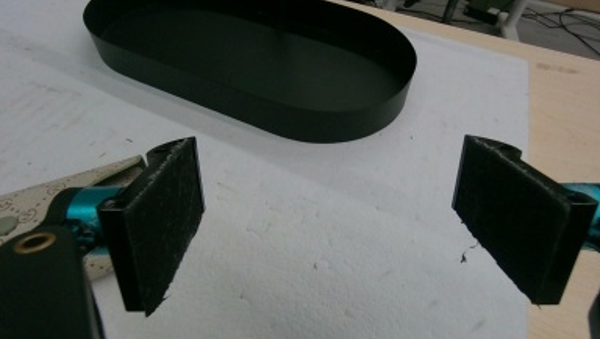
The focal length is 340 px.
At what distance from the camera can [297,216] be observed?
7.97 inches

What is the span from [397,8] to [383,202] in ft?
6.200

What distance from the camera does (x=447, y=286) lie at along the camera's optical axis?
0.177 meters

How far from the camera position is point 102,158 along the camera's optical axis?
22.5 centimetres

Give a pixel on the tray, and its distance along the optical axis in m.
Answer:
(252,58), 0.312 m

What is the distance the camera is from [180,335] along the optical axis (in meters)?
0.156

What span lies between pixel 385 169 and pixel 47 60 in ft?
0.990

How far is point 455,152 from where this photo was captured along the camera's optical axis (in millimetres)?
245

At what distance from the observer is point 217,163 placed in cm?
22.8

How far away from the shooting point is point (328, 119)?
0.228 m

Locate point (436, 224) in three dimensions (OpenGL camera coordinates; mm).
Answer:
(82, -33, -203)

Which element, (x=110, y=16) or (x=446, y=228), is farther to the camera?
(x=110, y=16)

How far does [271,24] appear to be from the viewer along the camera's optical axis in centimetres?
35.3

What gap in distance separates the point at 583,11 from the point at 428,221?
2.503 metres

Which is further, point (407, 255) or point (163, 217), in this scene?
point (407, 255)

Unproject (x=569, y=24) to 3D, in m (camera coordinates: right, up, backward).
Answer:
(1.455, 0.785, -1.827)

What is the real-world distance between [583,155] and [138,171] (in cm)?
32.3

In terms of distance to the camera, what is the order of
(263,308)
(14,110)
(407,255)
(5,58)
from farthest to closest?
(5,58)
(14,110)
(407,255)
(263,308)
